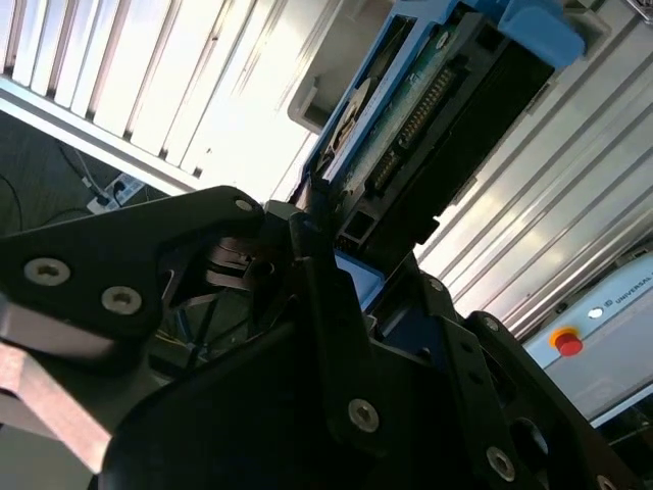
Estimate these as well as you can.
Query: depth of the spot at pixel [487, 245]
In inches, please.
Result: 19.3 inches, roughly.
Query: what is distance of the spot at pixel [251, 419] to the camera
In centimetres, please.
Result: Somewhere near 6.6 centimetres.
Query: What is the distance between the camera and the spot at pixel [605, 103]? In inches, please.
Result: Somewhere near 15.7 inches.
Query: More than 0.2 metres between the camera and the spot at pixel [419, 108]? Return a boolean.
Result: False
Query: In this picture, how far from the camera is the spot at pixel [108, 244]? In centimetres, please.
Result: Looks like 7.9 centimetres.
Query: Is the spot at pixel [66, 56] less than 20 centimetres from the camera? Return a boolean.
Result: False
